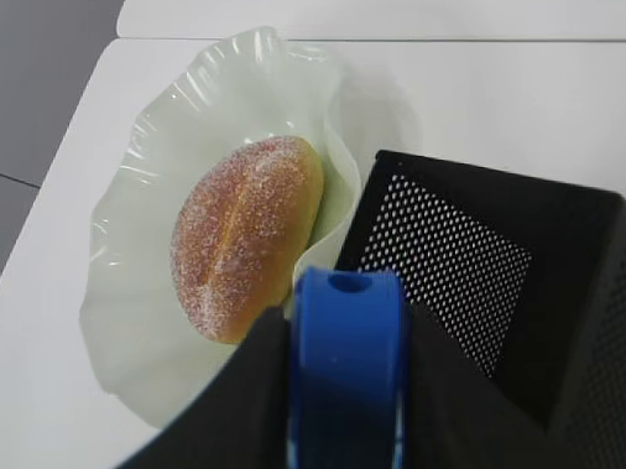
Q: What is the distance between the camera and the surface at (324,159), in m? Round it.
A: 0.35
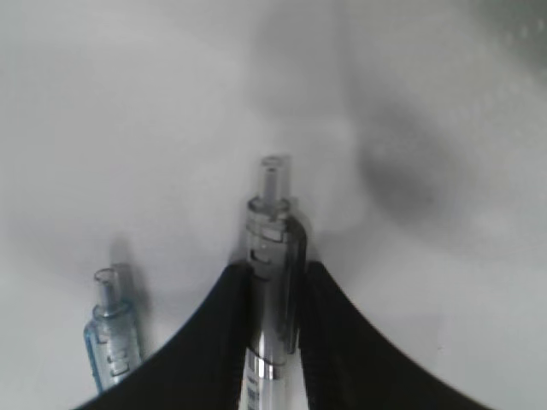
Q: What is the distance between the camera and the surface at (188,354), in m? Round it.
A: 0.07
